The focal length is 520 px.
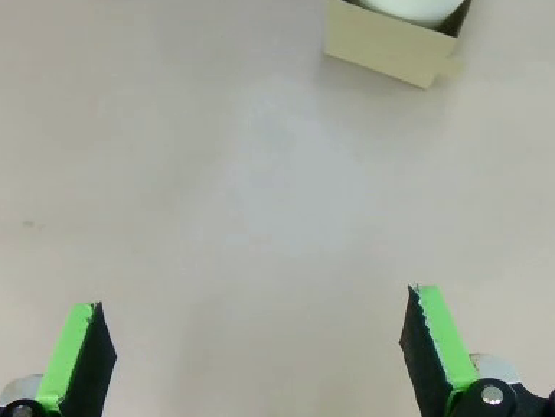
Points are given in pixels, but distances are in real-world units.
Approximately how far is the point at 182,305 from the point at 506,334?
9.47 inches

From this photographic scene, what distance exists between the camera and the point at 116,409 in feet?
1.205

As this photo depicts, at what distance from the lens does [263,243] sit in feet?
1.222

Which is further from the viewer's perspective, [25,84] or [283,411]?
[25,84]

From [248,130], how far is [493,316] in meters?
0.228

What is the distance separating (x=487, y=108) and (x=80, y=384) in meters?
0.352

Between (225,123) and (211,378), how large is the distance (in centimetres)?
18.8

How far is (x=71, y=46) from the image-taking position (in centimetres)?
39.4

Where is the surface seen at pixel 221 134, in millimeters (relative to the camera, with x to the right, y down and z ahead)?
(-41, -54, 381)

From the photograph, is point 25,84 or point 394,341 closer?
point 394,341

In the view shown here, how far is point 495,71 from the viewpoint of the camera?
37.4cm

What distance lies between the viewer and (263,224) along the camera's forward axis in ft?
1.227

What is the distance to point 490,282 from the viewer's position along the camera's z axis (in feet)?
1.185

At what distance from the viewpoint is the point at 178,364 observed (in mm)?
368

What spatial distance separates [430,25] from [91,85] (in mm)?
261

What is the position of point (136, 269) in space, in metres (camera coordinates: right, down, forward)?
(-0.104, 0.046, 0.376)

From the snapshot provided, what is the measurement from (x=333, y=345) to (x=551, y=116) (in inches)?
9.55

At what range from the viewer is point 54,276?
379mm

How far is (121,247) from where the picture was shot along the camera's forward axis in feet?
1.240

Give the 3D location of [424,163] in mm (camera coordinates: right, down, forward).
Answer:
(108, -32, 371)
